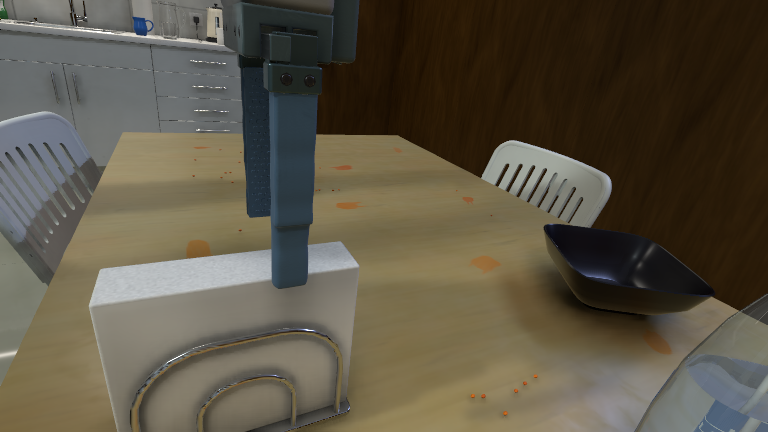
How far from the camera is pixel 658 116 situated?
63.60 inches

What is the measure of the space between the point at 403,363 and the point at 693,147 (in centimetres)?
170.2

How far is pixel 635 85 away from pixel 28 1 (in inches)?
134.22

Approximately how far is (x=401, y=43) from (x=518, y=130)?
164.3 centimetres

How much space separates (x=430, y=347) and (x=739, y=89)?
1.666 metres

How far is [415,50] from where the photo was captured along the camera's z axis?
323.3 centimetres

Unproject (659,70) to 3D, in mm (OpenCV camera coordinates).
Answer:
(1130, -597, 1598)

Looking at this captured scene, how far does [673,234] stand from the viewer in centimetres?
160.0

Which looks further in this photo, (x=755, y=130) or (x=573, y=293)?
(x=755, y=130)

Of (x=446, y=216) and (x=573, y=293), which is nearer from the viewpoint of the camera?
(x=573, y=293)

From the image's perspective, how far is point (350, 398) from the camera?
0.314 meters

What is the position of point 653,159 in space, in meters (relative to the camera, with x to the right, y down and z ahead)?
(1.138, -0.239, 1.646)

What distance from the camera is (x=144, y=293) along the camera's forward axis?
0.679 ft

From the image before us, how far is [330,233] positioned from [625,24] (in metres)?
1.817

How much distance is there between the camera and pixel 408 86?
11.086 feet

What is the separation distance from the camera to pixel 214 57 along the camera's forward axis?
2415 mm

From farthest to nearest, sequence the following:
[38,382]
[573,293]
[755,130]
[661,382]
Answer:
[755,130] → [573,293] → [661,382] → [38,382]

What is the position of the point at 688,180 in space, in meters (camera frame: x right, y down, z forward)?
(1.200, -0.140, 1.537)

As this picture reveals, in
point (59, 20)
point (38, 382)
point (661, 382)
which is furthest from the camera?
point (59, 20)

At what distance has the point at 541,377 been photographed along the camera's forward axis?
359 mm

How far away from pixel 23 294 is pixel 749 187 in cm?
269.0

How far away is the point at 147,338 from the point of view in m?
0.214

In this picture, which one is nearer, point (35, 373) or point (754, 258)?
point (35, 373)
